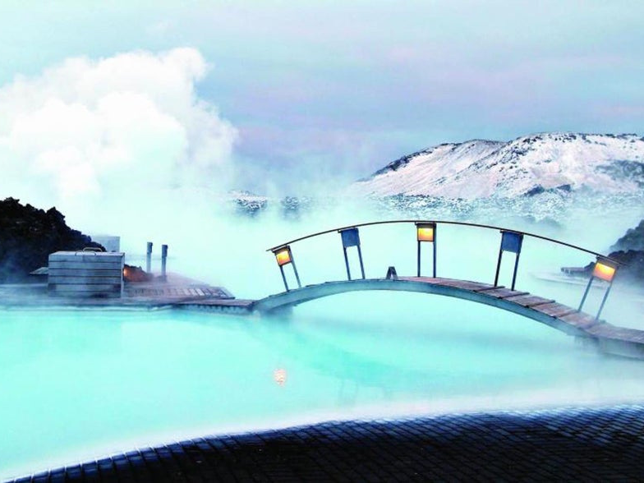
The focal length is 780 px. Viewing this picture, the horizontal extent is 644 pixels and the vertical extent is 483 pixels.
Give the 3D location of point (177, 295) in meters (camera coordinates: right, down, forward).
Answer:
(-2.73, 1.01, 14.66)

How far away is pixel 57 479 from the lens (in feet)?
14.9

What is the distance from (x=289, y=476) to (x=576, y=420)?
9.28 ft

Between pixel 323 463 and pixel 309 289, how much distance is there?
772cm

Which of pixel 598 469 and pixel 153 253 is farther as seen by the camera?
pixel 153 253

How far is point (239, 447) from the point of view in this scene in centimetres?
521

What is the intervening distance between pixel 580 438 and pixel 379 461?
5.47 ft

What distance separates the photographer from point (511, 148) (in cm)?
6883

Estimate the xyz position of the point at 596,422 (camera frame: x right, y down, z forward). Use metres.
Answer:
(2.17, 1.43, 6.20)

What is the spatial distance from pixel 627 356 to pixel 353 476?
6.36 metres

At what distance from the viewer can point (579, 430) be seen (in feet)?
19.4

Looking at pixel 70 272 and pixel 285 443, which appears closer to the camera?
pixel 285 443

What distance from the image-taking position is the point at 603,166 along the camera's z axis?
59.0 metres

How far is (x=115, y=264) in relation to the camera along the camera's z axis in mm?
14260

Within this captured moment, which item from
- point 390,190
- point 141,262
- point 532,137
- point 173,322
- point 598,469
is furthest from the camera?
point 532,137

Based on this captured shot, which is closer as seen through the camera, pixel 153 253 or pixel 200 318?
pixel 200 318

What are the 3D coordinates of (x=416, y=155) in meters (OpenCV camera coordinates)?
(8.15, -7.38, 67.17)

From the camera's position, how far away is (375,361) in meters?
10.4

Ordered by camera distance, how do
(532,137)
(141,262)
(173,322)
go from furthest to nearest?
(532,137) > (141,262) > (173,322)

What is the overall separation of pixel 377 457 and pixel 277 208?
1476 inches

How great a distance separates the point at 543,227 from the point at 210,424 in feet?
110

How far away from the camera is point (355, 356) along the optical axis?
1078cm

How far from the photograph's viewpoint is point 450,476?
15.2 ft
